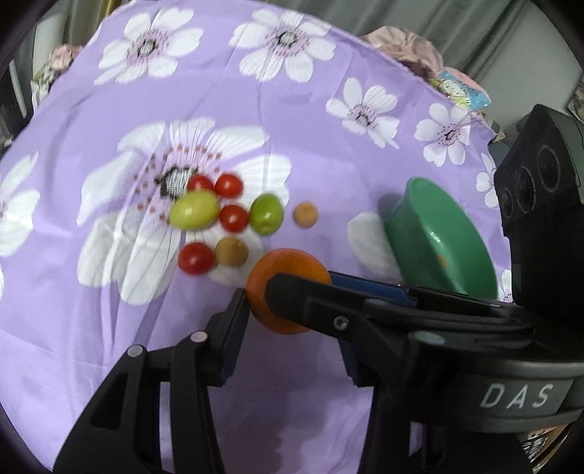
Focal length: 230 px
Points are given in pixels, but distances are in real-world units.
- Please compute the straight-line distance between point column 262, row 63 and point column 356, row 127. No need to be exact. Spell it out.
- Twenty-seven centimetres
- Please compute the straight-line distance between point column 438, row 229 and point column 323, row 409. No need to be exact. Spell it out.
- Thirty-two centimetres
- Please compute the straight-line distance between point column 201, row 61 and point column 218, row 402. No need to be exact. Spell it out.
- Fifty-five centimetres
